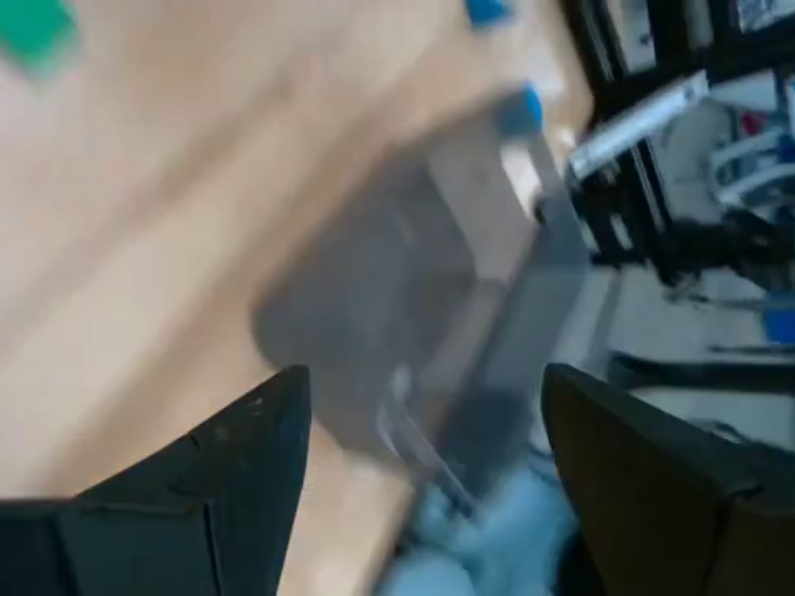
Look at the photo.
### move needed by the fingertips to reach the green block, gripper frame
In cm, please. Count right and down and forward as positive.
-13.4, -8.4, 11.5

